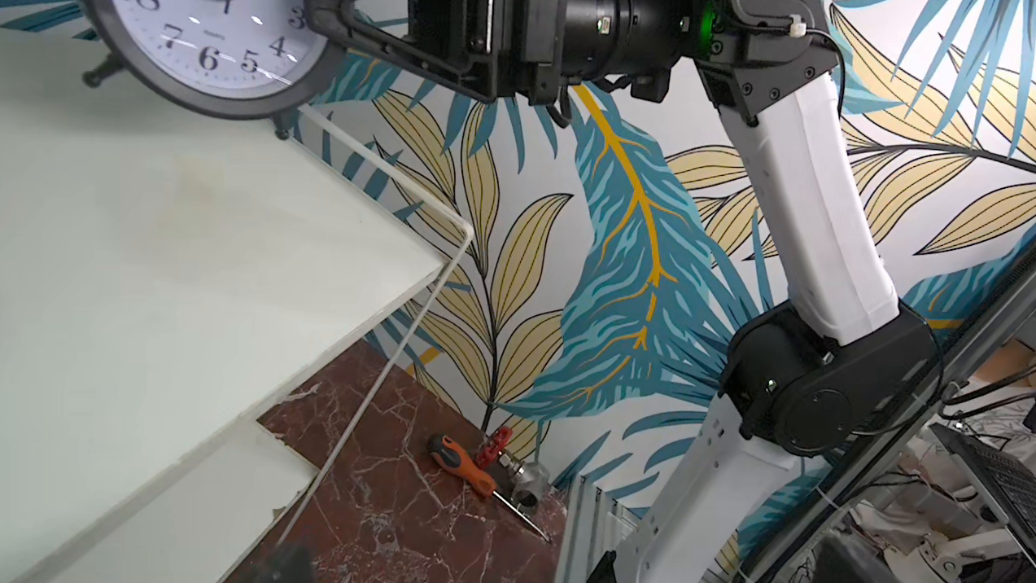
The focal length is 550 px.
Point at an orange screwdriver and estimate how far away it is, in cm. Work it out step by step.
Location: (447, 451)
Endpoints: (429, 438), (550, 542)
Apparent size = √((550 - 429)² + (542 - 438)²) = 160 px
True size ≈ 20.1 cm
Distance = focal length · true size / apparent size = 550 · 20.1 / 160 = 69.1 cm
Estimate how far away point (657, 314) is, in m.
0.773
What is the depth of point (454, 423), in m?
0.764
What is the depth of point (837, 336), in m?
0.388
